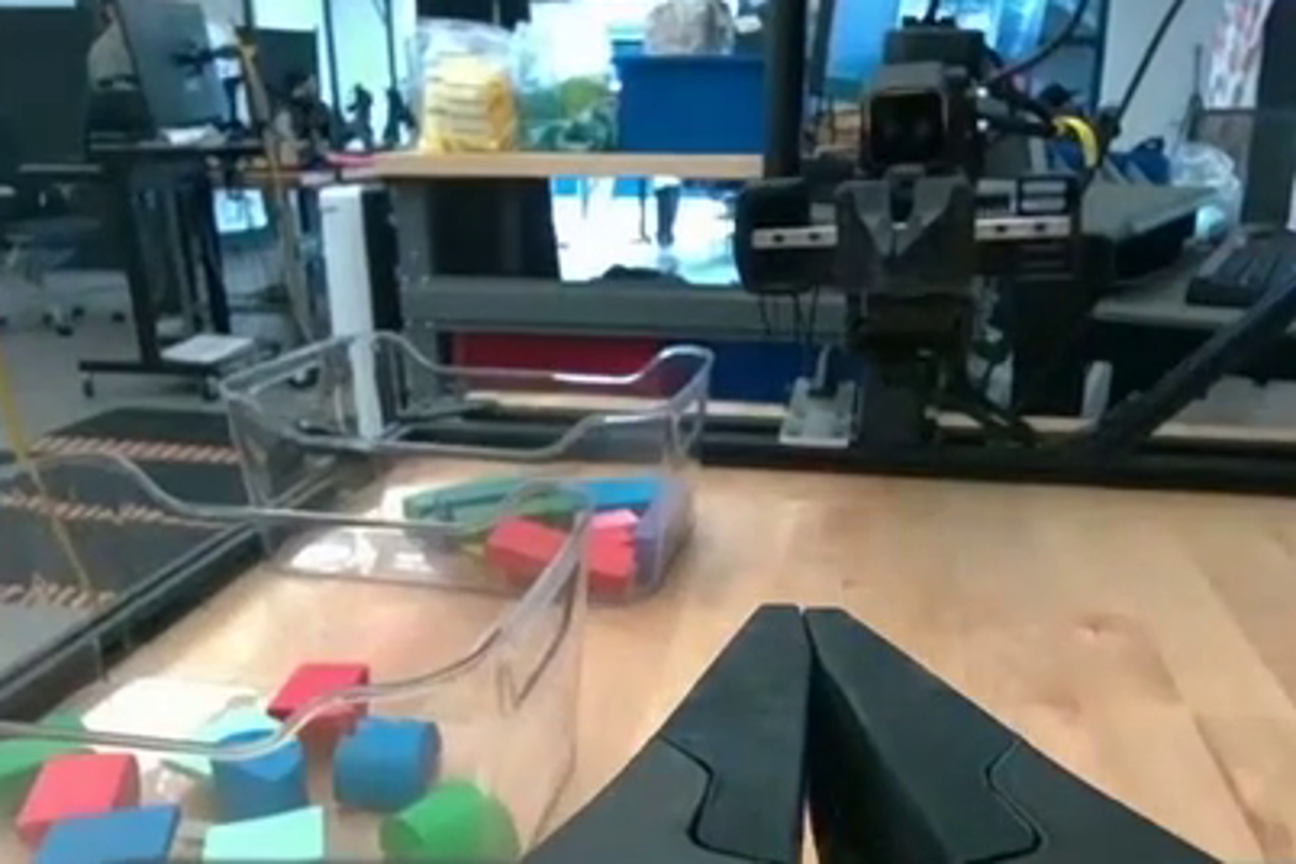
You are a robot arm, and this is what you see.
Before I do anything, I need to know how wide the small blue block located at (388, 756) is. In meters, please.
0.029 meters.
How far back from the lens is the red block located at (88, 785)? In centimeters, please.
33.0 centimeters.
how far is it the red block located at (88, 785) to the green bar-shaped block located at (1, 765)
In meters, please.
0.050 meters.
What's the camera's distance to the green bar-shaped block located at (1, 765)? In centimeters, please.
35.3 centimeters.
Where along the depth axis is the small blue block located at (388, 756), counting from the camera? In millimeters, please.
302 millimeters.
